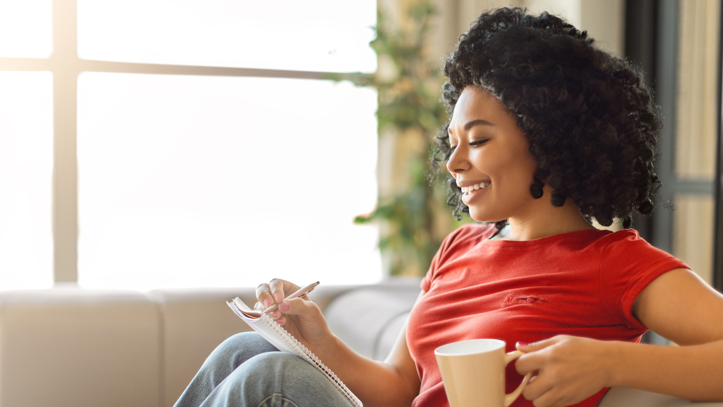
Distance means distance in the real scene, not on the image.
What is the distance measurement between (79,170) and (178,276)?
0.76 meters

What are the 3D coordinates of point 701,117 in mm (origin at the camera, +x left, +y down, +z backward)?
(-1340, -338, -2401)

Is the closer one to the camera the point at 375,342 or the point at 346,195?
the point at 375,342

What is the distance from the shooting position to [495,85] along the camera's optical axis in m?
1.09

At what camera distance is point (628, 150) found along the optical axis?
1013 millimetres

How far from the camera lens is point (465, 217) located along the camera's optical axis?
2923 mm

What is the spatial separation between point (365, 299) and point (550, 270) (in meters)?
0.94

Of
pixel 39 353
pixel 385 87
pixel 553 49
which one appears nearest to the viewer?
pixel 553 49

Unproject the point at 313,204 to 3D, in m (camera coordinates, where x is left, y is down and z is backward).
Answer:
(0.28, 0.01, -3.62)

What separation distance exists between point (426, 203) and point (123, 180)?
163cm

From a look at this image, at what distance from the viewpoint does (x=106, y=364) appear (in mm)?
1640

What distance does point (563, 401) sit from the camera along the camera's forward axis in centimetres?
76

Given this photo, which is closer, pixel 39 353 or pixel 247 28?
pixel 39 353

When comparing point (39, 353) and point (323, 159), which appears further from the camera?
point (323, 159)

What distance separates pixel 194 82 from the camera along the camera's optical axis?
11.1 feet

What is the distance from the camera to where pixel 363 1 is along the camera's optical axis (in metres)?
3.61

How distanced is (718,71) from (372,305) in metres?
1.52

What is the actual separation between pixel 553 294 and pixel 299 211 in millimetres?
2725

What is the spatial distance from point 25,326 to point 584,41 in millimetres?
1483

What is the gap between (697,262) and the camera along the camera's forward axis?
8.09 ft

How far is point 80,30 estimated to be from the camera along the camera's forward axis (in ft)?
10.5

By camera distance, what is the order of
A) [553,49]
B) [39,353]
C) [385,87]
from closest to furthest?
[553,49], [39,353], [385,87]

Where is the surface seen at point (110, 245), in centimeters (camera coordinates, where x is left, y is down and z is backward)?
(135, 23, -333)
